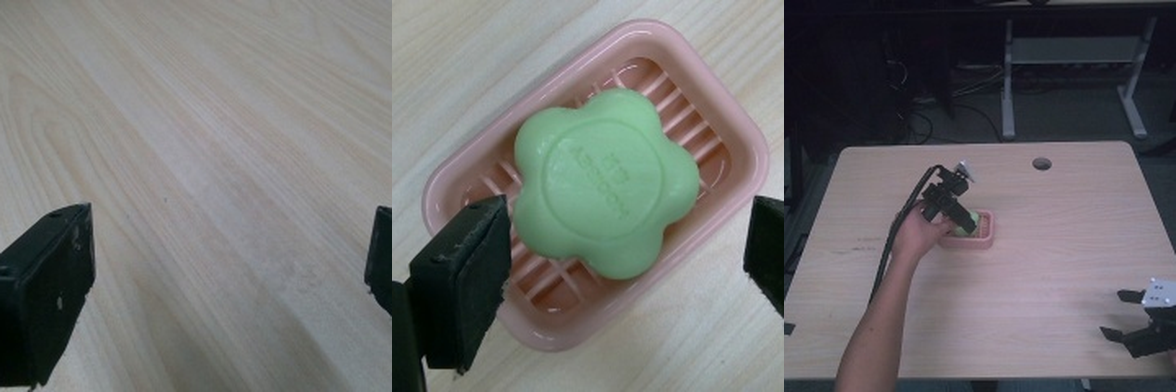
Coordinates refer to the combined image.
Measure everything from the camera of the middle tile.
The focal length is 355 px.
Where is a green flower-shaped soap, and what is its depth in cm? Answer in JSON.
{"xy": [606, 180], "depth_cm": 11.3}
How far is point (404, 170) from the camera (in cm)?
16.2
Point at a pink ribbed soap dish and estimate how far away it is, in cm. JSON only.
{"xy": [734, 129], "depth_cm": 13.8}
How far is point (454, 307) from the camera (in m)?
0.066
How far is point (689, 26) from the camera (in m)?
0.168
